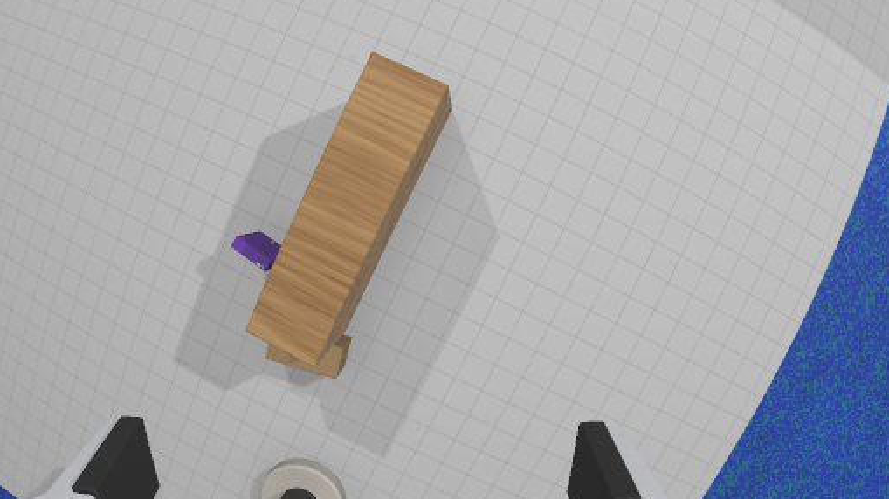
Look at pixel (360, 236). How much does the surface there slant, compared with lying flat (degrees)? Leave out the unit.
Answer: 1
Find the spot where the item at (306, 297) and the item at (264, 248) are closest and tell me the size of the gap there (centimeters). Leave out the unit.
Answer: 1.7
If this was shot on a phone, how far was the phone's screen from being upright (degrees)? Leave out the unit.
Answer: 84
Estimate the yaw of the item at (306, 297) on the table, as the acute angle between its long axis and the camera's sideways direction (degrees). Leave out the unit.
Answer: 64
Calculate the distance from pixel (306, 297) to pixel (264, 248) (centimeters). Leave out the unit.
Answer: 10.6
